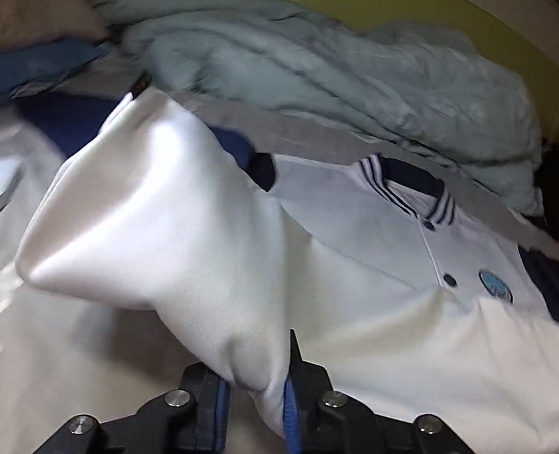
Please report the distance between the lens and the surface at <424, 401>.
It's roughly 16.2 cm from the lens.
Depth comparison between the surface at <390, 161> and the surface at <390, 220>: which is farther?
The surface at <390, 161>, it's more distant.
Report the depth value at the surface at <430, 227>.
39.7 cm.
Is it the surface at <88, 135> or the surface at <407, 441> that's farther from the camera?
The surface at <88, 135>, it's more distant.
